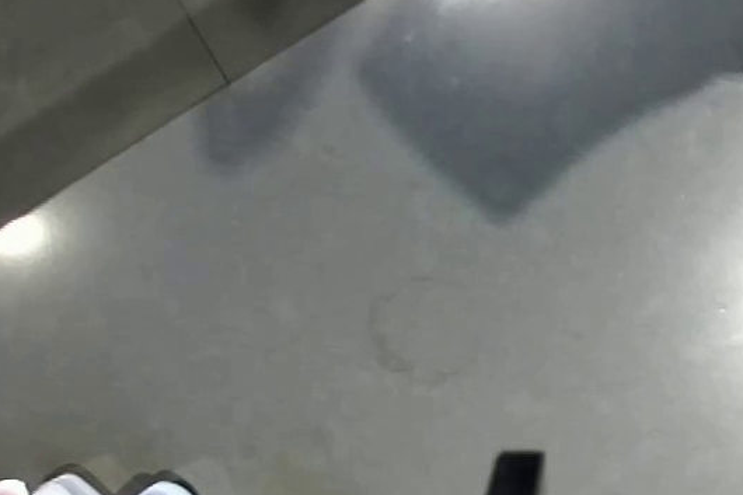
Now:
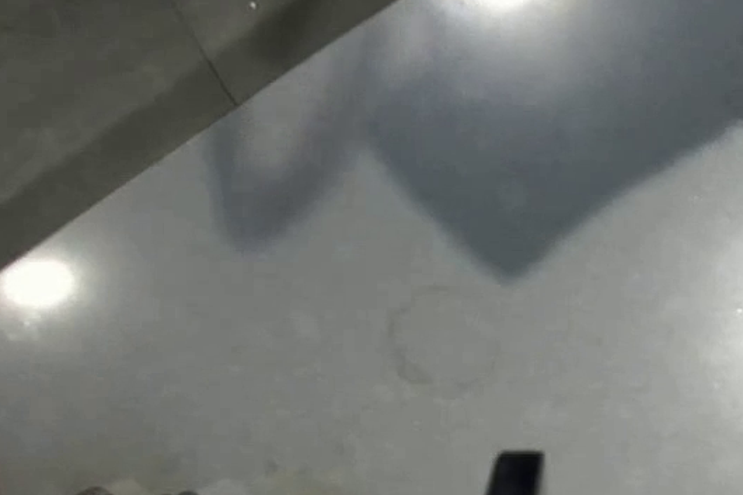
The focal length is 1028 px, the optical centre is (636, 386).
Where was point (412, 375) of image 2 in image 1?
[394, 362]
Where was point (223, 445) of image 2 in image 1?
[202, 425]
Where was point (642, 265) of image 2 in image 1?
[626, 261]
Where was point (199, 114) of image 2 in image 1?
[180, 71]
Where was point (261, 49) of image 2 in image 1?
[244, 7]
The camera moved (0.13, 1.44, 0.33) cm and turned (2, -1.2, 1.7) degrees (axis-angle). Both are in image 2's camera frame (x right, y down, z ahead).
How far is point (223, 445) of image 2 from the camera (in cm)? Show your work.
In image 1: (202, 425)
Lens distortion: small
Without the rotation = (202, 425) rotated by (-2, 1.2, -1.7) degrees = (228, 473)
Shift in y = 473 − 445 = 28 px
Pixels from centre = 473 − 386 = 87 px
Depth = (focal length × move down − pixels from centre × move ahead) / shift = (1028 × 1.44 − 87 × 0.33) / 28 = (1480.32 − 28.71) / 28 = 1451.61 / 28 = 51.8 cm
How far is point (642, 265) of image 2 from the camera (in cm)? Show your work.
In image 1: (626, 261)
Lens distortion: small
Without the rotation = (626, 261) rotated by (-2, 1.2, -1.7) degrees = (644, 297)
Shift in y = 297 − 265 = 32 px
Pixels from centre = 297 − 386 = -89 px
Depth = (focal length × move down − pixels from centre × move ahead) / shift = (1028 × 1.44 − (-89) × 0.33) / 32 = (1480.32 − (-29.37)) / 32 = 1509.69 / 32 = 47.2 cm
